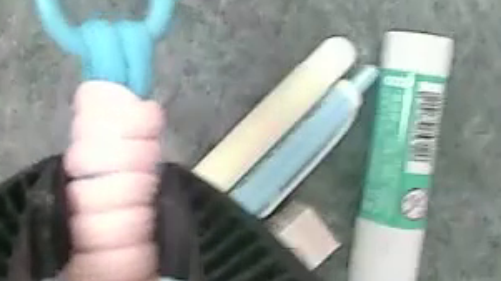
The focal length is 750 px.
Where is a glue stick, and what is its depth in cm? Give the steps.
Pixel: (401, 158)
Endpoints: (367, 161), (432, 171)
Size in the image = √((432 - 367)² + (171 - 161)²) = 66 px
Physical size ≈ 2.0 cm
Depth = focal length × physical size / size in the image = 750 × 2.0 / 66 = 22.7 cm
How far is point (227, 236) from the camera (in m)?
0.115
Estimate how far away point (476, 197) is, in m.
0.247
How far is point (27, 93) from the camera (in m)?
0.227
